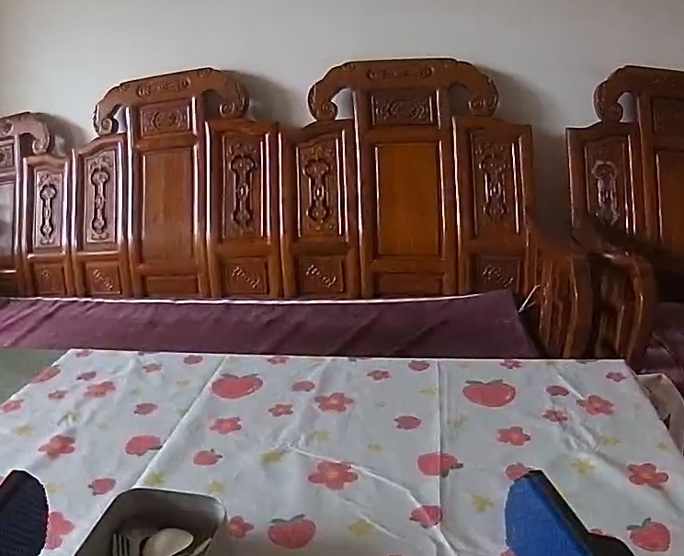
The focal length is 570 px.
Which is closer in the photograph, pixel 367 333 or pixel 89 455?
pixel 89 455

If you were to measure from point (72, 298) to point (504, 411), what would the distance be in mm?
1436

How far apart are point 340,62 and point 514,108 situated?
50.3 cm

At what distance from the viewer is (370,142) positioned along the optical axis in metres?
1.520

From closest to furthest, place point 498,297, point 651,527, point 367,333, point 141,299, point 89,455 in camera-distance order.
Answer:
point 651,527
point 89,455
point 367,333
point 498,297
point 141,299

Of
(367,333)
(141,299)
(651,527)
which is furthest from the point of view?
(141,299)

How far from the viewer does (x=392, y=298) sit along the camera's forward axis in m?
1.507

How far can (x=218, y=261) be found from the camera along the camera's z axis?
1.612 metres

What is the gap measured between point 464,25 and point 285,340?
0.989m

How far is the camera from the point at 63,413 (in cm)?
76.9

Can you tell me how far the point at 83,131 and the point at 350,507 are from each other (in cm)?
160.1

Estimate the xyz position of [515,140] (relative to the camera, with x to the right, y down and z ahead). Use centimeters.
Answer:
(47.1, -37.4, 145.3)

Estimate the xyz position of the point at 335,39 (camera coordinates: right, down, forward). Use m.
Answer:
(-0.006, -0.681, 1.516)

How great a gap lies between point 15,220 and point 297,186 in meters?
1.018

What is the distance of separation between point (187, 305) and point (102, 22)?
0.976 meters

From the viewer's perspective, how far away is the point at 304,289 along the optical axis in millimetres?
1575

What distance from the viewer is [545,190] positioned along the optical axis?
5.024 ft

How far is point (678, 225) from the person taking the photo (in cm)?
138.0

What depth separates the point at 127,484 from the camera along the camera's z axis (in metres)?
0.608

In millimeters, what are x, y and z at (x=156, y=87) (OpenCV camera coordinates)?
(-546, -587, 1589)

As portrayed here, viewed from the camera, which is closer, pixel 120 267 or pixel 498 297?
pixel 498 297

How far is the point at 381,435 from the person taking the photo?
70.5 cm

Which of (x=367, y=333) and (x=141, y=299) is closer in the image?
(x=367, y=333)
